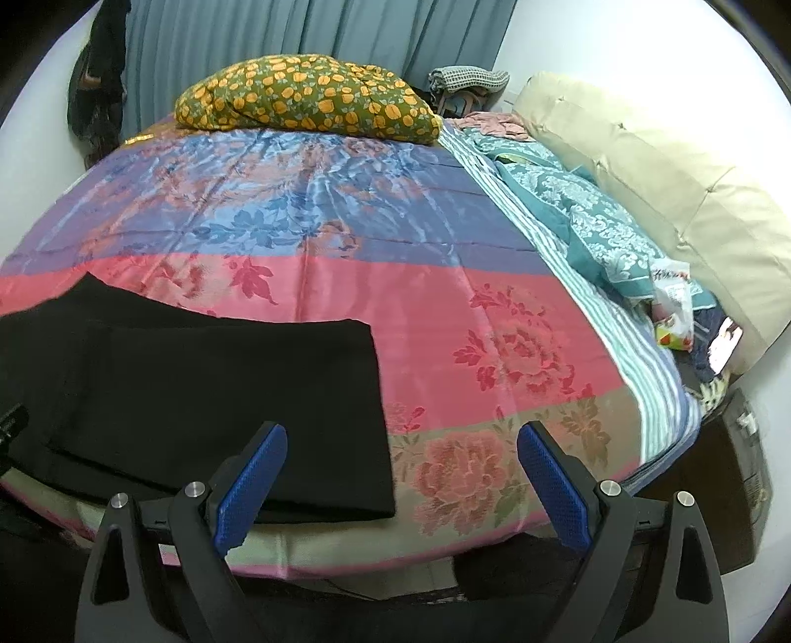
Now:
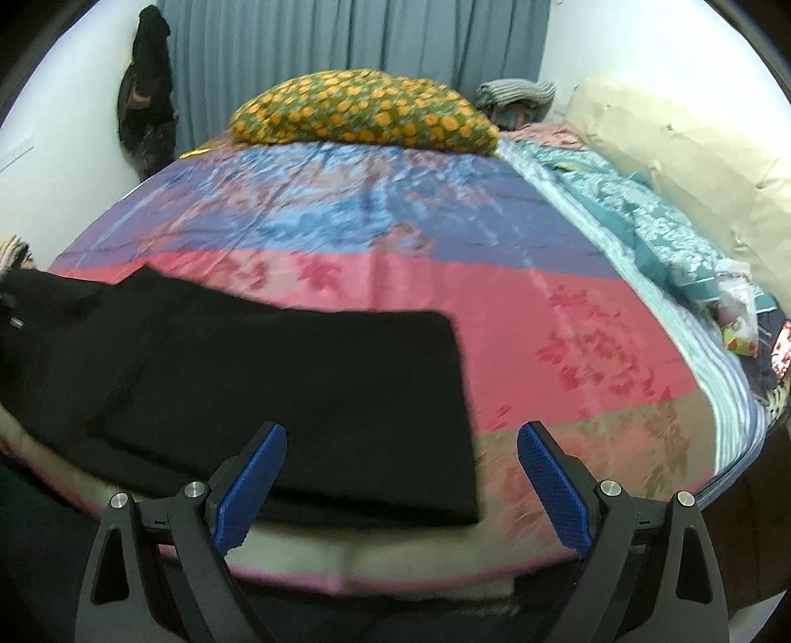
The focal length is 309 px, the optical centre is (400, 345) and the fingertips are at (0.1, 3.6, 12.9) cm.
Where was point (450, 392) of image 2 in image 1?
[368, 396]
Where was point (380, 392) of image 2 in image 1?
[304, 400]
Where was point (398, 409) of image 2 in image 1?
[320, 414]
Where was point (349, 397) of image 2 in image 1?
[277, 406]
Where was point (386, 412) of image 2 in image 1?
[310, 418]
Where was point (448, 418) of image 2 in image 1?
[365, 421]
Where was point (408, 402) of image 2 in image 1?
[329, 408]
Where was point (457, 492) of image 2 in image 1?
[376, 489]
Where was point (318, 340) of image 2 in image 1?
[247, 350]
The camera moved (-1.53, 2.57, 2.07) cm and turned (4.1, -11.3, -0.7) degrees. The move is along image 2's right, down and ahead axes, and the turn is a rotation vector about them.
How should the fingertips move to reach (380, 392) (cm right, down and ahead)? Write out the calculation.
In image 1: (304, 400)
Lens distortion: small
Without the rotation = (304, 400) rotated by (-4.1, 11.3, 0.7) degrees = (366, 420)
Parallax in y = 420 - 392 = 28 px
Pixels from centre = 420 - 345 = 75 px
Depth = (focal length * move down - pixels from centre * move ahead) / parallax = (309 * 2.57 - 75 * 2.07) / 28 = (794.13 - 155.25) / 28 = 638.88 / 28 = 22.8 cm
Right of the camera = (x - centre x) * depth / focal length = (380 - 400) * 22.8 / 309 = -1.5 cm
Down from the camera = (y - centre y) * depth / focal length = (392 - 345) * 22.8 / 309 = 3.5 cm
From the fingertips = (right, down, depth) - fingertips = (-1.5, 3.5, 22.8) - (0.1, 3.6, 12.9) = (-1.6, -0.1, 9.9) cm
Would closing now pinch that exact spot? no
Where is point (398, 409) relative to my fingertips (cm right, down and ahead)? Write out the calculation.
In image 1: (320, 414)
Lens distortion: too large to triangulate
Depth ~ 21.2 cm
Right of the camera = (x - centre x) * depth / focal length = (398 - 400) * 21.2 / 309 = -0.1 cm
Down from the camera = (y - centre y) * depth / focal length = (409 - 345) * 21.2 / 309 = 4.4 cm
From the fingertips = (right, down, depth) - fingertips = (-0.1, 4.4, 21.2) - (0.1, 3.6, 12.9) = (-0.2, 0.8, 8.3) cm
Would closing now pinch that exact spot? no
